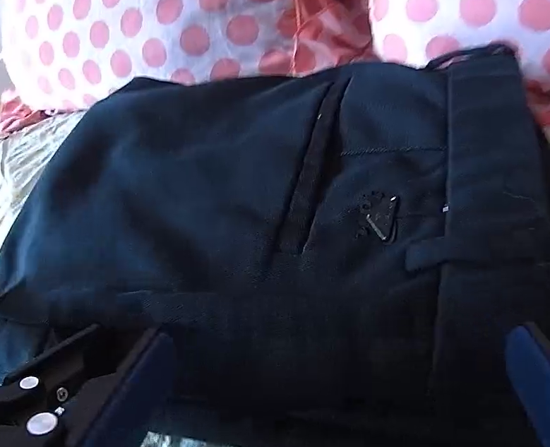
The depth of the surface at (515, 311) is 5.0 inches.
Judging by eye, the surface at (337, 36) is 13.9 inches from the camera.
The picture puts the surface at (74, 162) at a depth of 10.4 inches.
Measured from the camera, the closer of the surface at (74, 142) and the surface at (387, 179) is the surface at (387, 179).
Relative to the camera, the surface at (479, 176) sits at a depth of 6.7 inches.
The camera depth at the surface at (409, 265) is 6.1 inches.
